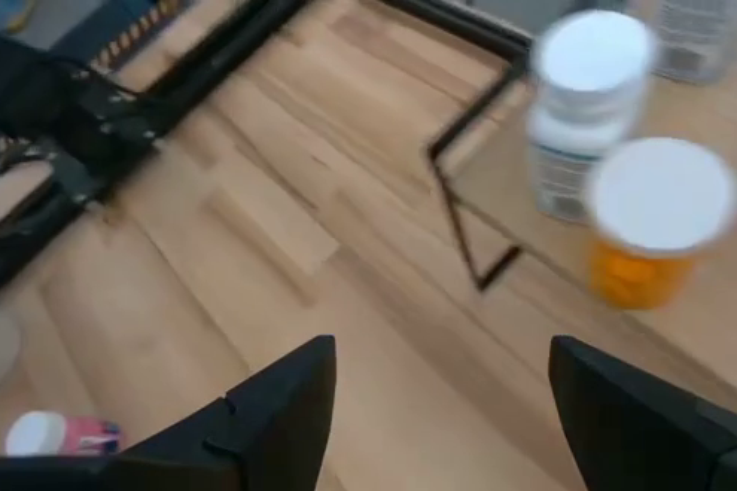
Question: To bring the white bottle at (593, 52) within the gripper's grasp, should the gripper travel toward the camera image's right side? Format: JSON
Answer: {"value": "yes"}

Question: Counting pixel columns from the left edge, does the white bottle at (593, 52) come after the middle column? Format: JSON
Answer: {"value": "yes"}

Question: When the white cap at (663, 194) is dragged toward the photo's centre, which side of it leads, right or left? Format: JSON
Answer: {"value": "left"}

